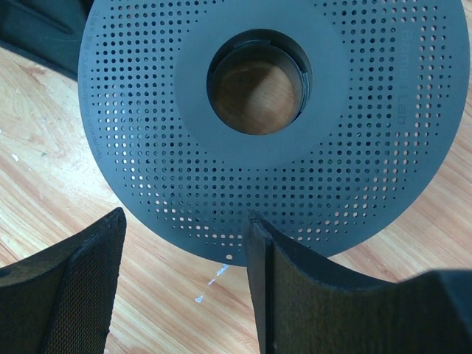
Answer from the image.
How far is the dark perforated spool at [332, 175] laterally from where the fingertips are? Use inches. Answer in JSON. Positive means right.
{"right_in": 3.0}

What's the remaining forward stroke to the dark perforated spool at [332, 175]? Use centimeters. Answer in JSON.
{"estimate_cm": 2.5}

